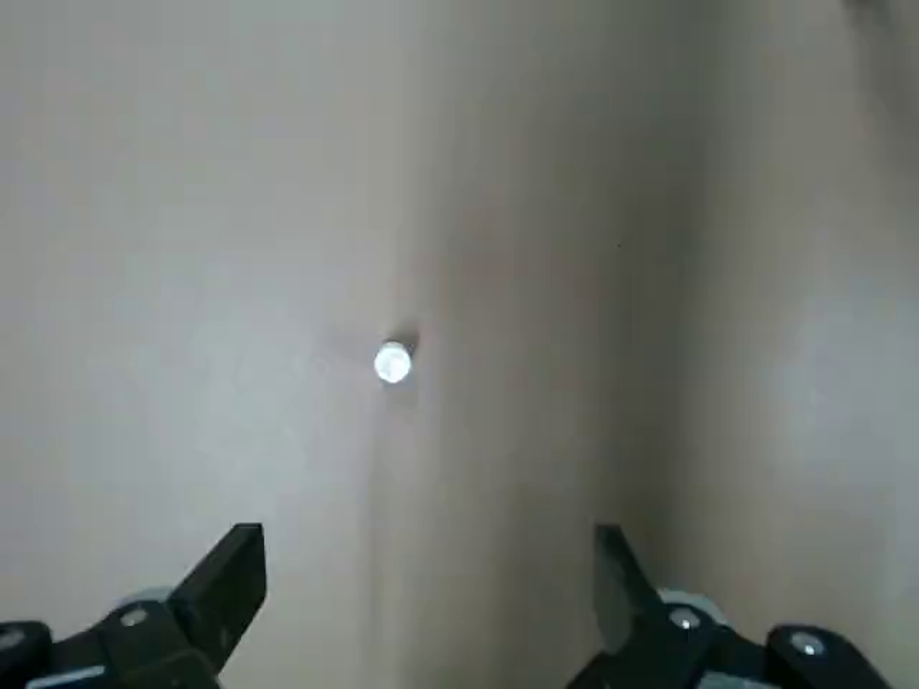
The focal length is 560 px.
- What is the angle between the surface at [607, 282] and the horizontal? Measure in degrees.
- ~0°
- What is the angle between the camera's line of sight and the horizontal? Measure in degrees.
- ~78°
